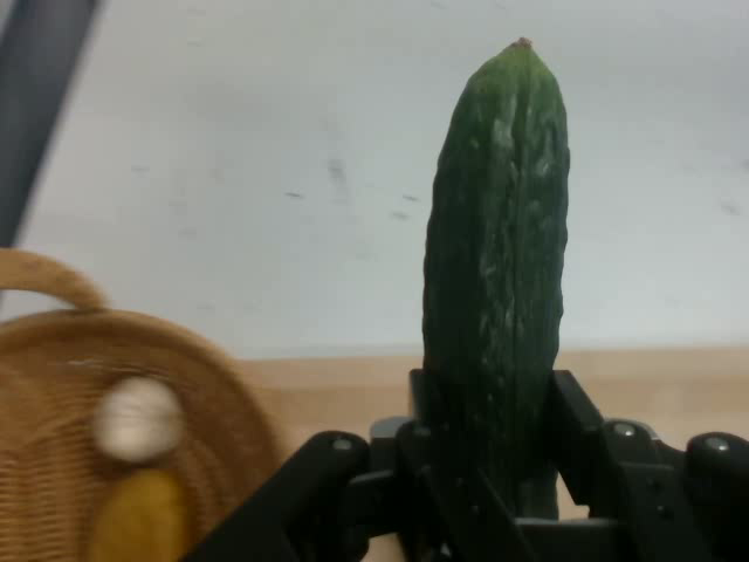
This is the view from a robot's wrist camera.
Q: The camera defines the axes x right, y up, z backward. What's the position of the cucumber relative to it in inches?
A: (1.0, 0.4, -5.9)
Q: Please state where the garlic bulb is relative to the camera as three numbers (x, y, z) in inches, using axes x right, y up, z backward.
A: (-5.2, -3.0, -15.8)
